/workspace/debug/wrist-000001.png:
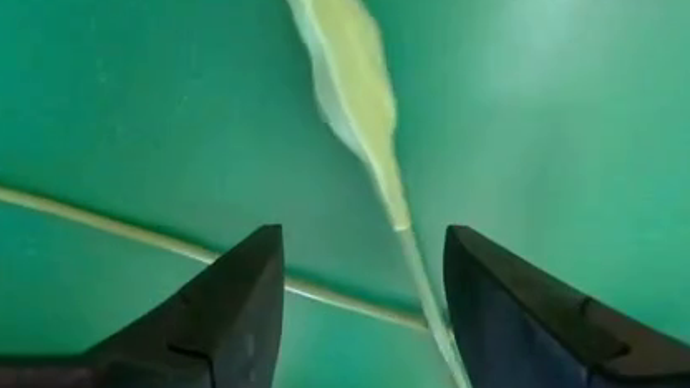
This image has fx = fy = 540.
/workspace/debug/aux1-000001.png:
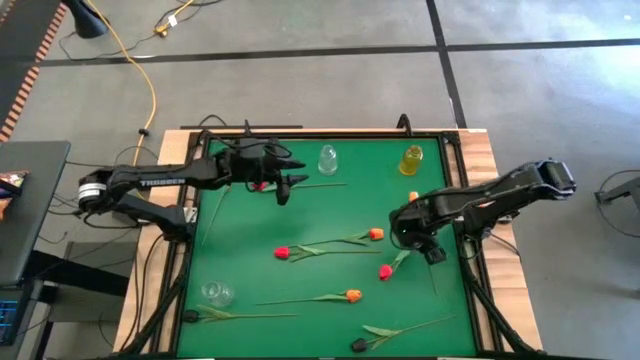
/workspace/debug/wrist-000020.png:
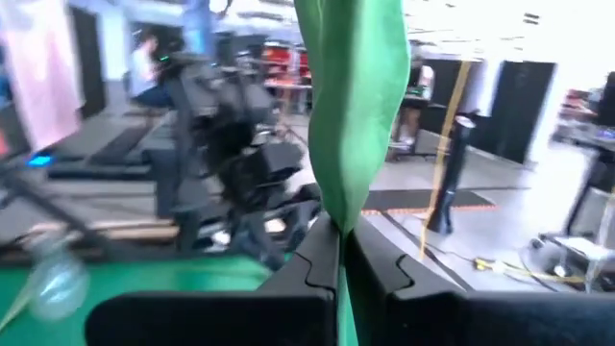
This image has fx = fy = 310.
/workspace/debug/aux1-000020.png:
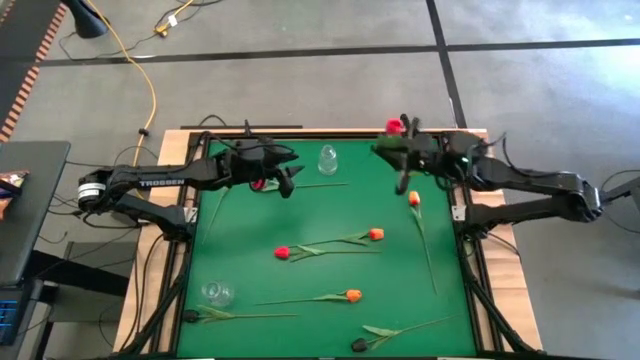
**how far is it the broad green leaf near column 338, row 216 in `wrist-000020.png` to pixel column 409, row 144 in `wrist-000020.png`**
I get 528.9cm.

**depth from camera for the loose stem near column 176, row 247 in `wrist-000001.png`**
The depth is 20.7cm.

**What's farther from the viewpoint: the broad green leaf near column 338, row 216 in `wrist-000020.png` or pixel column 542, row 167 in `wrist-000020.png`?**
Pixel column 542, row 167 in `wrist-000020.png` lies farther out.

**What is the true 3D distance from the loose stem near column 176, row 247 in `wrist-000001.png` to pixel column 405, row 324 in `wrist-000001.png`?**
About 9.3cm, straight-line.

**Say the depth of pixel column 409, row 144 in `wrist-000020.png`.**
Somewhere near 510.6cm.

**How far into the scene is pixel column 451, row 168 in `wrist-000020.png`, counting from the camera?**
Roughly 276.2cm.

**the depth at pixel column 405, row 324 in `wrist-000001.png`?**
Estimated at 20.9cm.

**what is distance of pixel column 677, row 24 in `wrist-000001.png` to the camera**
Roughly 16.3cm from the viewpoint.

